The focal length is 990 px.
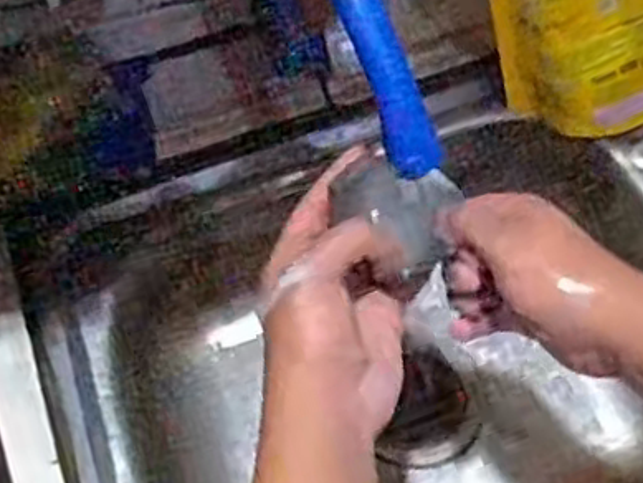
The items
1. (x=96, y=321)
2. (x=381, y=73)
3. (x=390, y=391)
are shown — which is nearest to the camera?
(x=381, y=73)

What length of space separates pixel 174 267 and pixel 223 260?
4.0cm

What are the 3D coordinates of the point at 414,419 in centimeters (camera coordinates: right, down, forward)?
(7.4, 13.9, 78.1)

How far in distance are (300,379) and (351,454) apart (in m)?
0.041

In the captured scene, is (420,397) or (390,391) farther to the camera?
(420,397)

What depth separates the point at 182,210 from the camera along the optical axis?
804 mm

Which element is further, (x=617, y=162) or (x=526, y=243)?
(x=617, y=162)

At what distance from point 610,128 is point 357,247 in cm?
32.8

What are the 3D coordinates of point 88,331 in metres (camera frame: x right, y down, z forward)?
(-0.166, 0.064, 0.733)

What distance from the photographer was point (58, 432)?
2.250ft

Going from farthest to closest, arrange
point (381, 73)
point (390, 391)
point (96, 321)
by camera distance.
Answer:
1. point (96, 321)
2. point (390, 391)
3. point (381, 73)

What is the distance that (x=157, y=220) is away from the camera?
799 mm

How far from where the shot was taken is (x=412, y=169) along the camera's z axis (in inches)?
18.38

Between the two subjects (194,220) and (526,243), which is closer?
(526,243)

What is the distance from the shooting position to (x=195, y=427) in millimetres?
788

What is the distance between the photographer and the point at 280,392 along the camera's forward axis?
1.529ft

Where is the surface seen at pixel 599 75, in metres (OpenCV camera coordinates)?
(0.201, -0.120, 0.702)

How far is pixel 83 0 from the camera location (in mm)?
749

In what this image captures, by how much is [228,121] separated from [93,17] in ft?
0.420

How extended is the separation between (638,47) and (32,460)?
50.3cm

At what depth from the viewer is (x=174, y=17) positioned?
0.770 m

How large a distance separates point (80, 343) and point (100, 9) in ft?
0.810

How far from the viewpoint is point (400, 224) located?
1.760 ft
